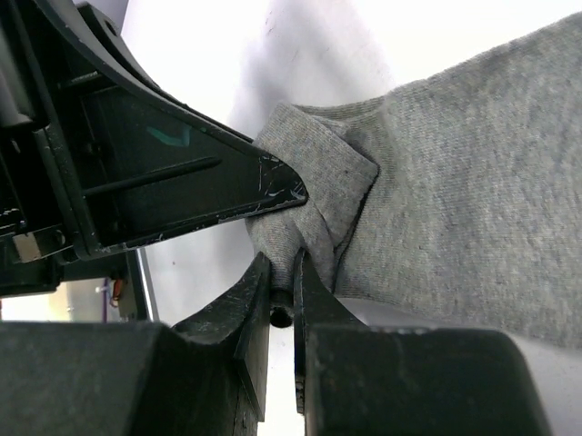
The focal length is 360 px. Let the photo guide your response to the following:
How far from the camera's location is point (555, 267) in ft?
0.305

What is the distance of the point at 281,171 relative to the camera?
138 millimetres

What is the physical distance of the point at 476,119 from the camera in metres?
0.107

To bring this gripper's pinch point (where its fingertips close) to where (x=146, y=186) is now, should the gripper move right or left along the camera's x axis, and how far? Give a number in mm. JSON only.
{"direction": "left", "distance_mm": 53}

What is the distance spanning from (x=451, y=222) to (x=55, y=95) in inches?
5.48

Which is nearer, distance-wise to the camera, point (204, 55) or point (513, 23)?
point (513, 23)

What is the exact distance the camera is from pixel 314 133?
13.7cm

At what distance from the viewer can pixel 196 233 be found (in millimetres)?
281

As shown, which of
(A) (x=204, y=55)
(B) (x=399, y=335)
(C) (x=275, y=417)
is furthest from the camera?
(A) (x=204, y=55)

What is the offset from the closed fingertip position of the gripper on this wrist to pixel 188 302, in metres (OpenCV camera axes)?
(-0.086, 0.053, 0.146)

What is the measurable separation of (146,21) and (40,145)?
1.045ft

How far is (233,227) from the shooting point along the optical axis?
0.773 ft

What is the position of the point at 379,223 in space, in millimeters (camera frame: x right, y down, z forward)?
(31, 3, 135)

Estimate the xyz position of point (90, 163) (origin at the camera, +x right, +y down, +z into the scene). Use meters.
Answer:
(-0.076, -0.020, 0.130)

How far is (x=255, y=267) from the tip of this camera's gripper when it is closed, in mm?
30

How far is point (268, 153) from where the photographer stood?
5.47 inches

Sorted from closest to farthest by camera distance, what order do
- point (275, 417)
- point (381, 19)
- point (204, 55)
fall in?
1. point (381, 19)
2. point (275, 417)
3. point (204, 55)

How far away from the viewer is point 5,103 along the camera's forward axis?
0.392 feet

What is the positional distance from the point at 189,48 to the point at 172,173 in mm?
197

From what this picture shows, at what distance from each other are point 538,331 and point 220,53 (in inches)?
9.43

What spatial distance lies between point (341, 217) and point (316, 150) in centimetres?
2.8

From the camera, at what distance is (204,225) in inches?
5.42

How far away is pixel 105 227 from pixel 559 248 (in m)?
0.145

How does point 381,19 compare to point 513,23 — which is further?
point 381,19

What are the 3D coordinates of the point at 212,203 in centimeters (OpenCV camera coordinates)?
(-3.4, -0.5, 14.0)

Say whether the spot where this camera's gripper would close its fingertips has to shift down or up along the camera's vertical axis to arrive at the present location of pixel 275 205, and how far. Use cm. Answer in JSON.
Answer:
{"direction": "up", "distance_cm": 2.3}
